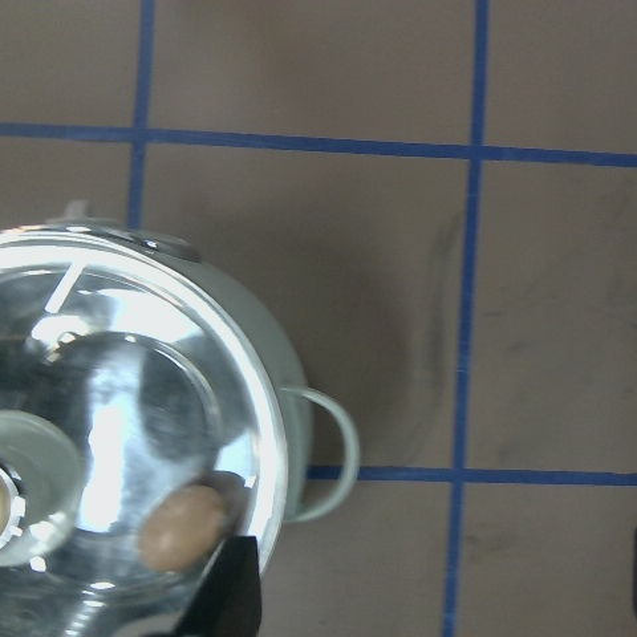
Looking down the gripper's axis, how far ahead of the tips is the lid near 125,417? Reply in plain English.
The gripper's remaining advance to be level with the lid near 125,417 is 208 mm.

Quick one: fingertip distance to the egg near 185,527? Reply in plain English.
The separation between the fingertips and the egg near 185,527 measures 225 mm.

Sideways move to line up with the lid near 125,417, please. Reply in plain English.
The off-center distance of the lid near 125,417 from the gripper centerline is 175 mm to the left.

